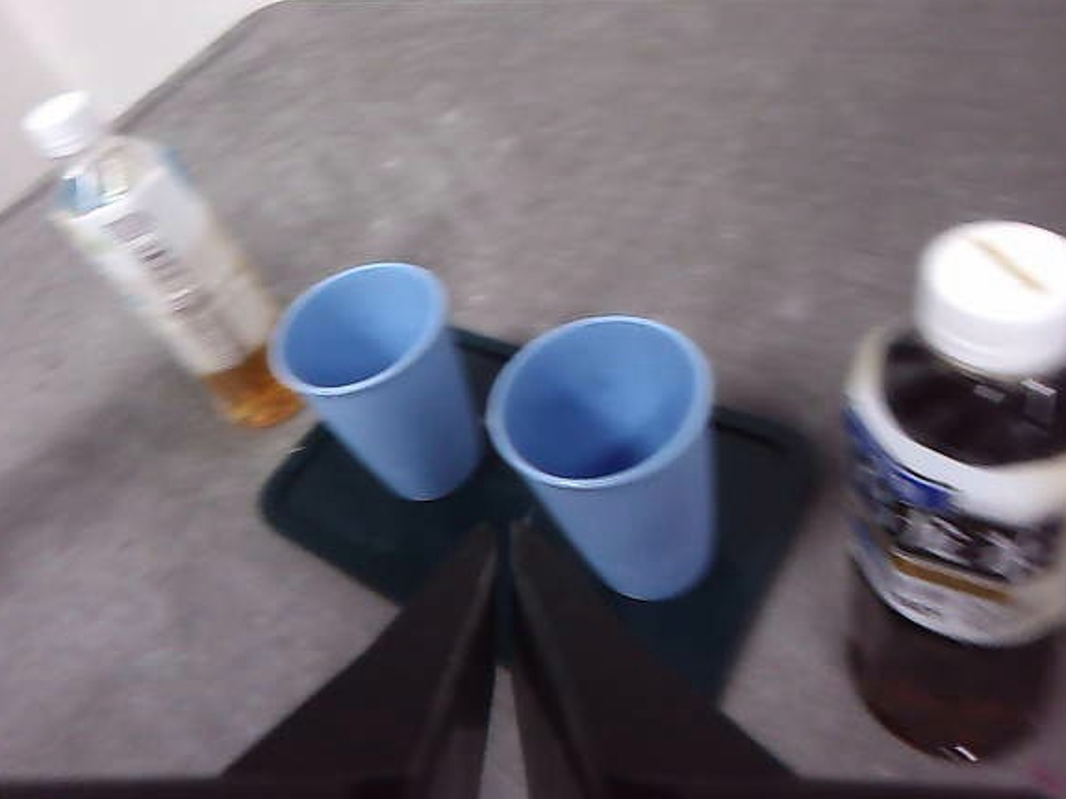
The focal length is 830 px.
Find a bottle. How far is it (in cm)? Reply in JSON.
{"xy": [126, 210], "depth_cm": 39.6}
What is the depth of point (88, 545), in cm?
49.2
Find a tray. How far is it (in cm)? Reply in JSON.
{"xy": [325, 503], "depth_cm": 45.7}
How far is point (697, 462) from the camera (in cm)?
30.9
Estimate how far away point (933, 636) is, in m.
0.24
